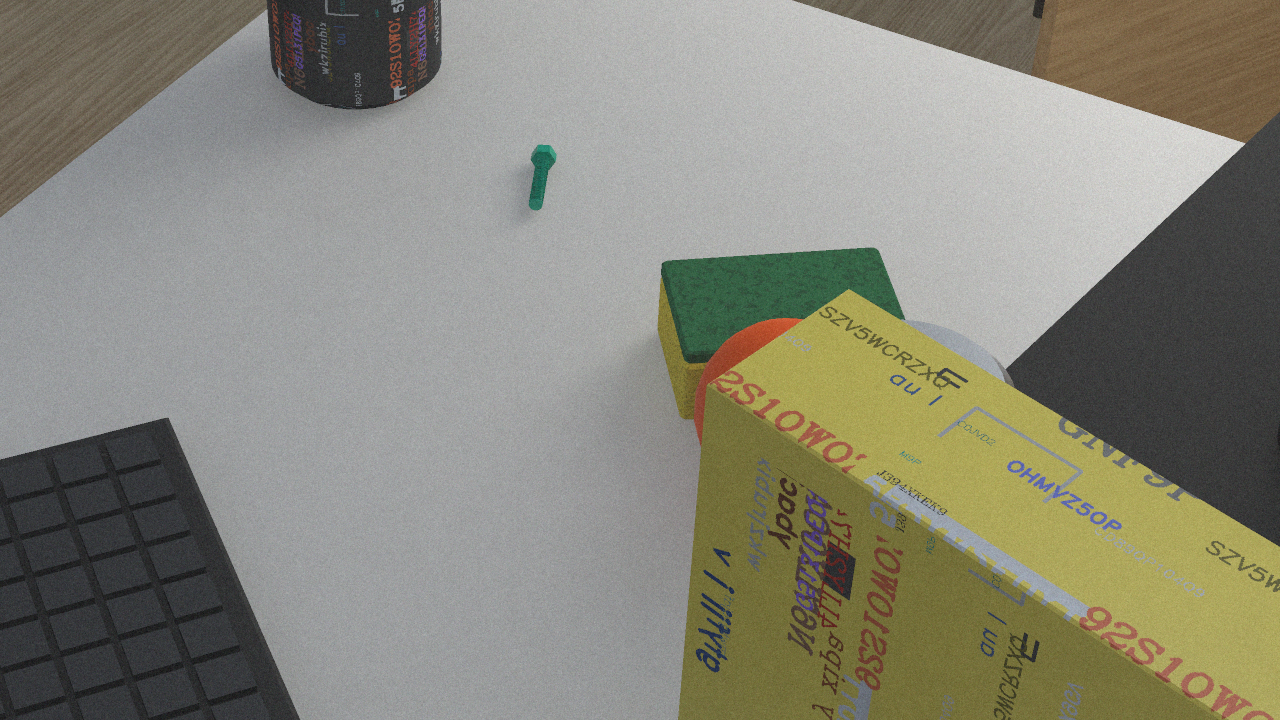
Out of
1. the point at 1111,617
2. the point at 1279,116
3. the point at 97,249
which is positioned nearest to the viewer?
the point at 1111,617

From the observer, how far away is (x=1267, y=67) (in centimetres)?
188.2

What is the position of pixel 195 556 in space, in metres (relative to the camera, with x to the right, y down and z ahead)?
(-0.150, 0.067, 0.770)

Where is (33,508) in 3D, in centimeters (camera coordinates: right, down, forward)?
(-20.9, 5.1, 78.4)

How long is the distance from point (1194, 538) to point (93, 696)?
0.365m

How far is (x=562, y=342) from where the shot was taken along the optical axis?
89.0 cm

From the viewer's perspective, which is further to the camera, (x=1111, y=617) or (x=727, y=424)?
(x=727, y=424)

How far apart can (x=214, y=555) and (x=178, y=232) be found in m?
0.201

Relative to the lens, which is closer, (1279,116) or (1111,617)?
(1111,617)

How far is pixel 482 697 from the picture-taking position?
0.751 metres

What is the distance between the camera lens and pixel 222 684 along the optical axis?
0.728m

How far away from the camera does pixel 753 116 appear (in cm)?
101.4

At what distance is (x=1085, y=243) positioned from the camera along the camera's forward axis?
0.954 metres

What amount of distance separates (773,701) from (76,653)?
25.4 cm

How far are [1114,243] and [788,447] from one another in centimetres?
44.2

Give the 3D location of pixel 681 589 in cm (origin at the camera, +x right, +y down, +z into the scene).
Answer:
(1.4, 8.0, 79.2)

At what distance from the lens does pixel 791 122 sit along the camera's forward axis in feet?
3.318

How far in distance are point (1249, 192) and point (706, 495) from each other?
485 mm

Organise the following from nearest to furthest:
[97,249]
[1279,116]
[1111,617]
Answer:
[1111,617], [97,249], [1279,116]

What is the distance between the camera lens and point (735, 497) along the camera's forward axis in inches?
22.61

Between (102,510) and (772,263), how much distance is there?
26.9 cm

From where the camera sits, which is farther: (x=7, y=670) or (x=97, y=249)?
(x=97, y=249)

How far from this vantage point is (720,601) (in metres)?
0.601
